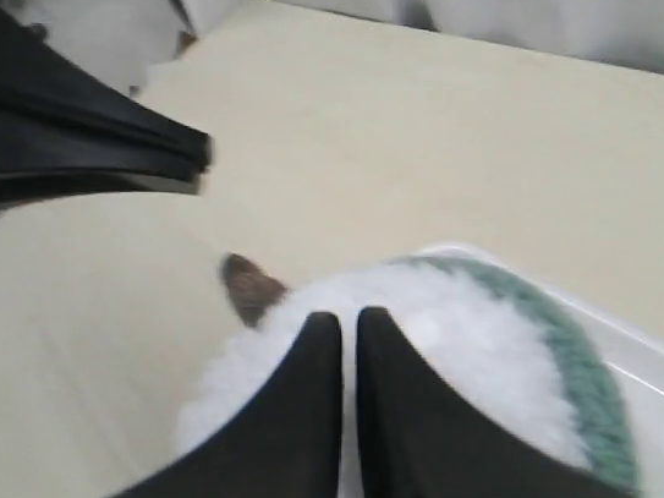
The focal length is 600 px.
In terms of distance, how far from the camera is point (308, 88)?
52.3 cm

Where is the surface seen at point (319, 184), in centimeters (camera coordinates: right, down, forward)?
(-0.9, -4.8, 44.3)

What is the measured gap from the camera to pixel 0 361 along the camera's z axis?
0.46 meters

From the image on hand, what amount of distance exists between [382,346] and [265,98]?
0.47m

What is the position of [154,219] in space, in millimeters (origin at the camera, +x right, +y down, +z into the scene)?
(-147, -24, 497)

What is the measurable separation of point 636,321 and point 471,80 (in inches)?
8.73

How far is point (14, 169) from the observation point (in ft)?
0.47

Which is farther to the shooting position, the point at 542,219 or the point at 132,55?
the point at 132,55

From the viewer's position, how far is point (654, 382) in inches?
10.73

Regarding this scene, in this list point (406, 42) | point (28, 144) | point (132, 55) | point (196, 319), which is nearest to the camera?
point (28, 144)

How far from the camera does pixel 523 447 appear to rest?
0.07 meters

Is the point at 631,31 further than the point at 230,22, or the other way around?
the point at 230,22

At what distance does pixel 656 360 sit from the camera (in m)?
0.28

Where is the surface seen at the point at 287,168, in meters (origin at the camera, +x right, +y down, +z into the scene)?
(-0.035, -0.063, 0.469)

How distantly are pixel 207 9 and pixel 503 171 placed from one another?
1.362 feet

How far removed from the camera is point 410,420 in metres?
0.08

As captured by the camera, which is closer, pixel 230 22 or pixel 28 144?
pixel 28 144

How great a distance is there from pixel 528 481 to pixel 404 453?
13mm

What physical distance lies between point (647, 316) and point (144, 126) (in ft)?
0.83

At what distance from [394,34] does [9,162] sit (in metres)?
0.43

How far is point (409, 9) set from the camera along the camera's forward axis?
49.3cm

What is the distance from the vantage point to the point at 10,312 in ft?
1.63

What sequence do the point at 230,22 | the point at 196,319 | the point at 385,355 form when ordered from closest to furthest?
1. the point at 385,355
2. the point at 196,319
3. the point at 230,22
